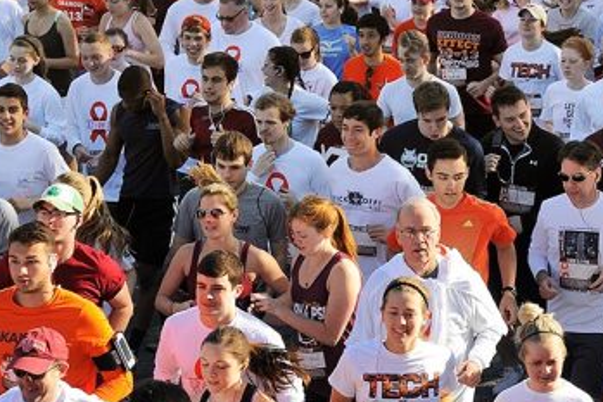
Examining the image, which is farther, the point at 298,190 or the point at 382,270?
the point at 298,190

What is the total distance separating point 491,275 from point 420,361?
5.33m

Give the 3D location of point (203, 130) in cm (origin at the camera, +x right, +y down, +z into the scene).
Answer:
(-57, -41, 2317)

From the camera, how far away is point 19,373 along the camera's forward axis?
14062 millimetres

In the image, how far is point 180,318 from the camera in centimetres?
1608

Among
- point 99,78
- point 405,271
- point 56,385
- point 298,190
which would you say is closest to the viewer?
point 56,385

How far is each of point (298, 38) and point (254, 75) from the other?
579 millimetres

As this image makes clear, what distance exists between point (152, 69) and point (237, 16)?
1.80 metres

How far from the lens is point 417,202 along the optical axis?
1716cm

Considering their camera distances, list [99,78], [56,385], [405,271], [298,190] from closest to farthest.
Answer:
[56,385], [405,271], [298,190], [99,78]

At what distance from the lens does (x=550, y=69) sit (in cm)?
2502

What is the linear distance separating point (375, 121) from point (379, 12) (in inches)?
332

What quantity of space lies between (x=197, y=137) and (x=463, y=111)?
3.44 m

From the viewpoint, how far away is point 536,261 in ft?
62.3

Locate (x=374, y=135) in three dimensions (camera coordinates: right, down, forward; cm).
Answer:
(37, -33, 2005)

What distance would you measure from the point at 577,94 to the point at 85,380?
7.65 meters

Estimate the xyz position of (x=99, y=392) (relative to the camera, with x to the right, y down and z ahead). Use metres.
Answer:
(-0.83, 0.78, 16.28)

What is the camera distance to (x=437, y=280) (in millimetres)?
16957

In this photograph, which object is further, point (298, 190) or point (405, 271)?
point (298, 190)

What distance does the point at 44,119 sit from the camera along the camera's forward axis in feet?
78.3

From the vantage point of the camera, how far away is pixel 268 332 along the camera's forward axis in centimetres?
1569

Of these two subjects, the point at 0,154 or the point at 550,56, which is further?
the point at 550,56

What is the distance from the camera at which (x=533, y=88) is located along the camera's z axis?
25.2 metres
